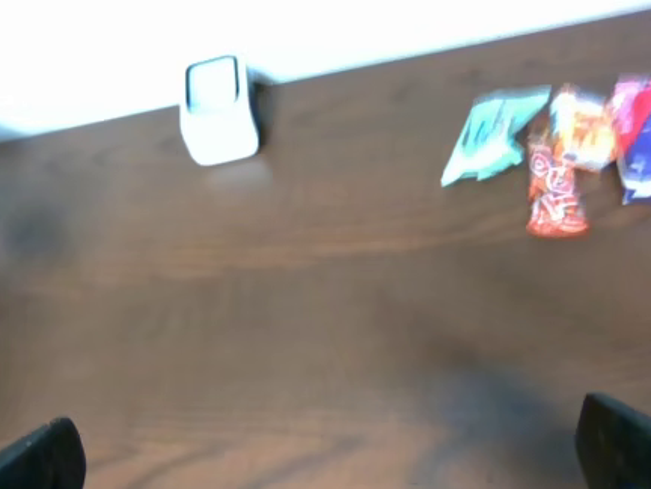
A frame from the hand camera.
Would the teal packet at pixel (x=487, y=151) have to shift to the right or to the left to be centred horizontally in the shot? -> left
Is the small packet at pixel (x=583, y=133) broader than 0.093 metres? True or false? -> false
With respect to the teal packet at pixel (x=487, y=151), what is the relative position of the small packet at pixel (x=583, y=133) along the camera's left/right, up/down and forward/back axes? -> right 0.085 metres; up 0.013 metres; back 0.020 metres
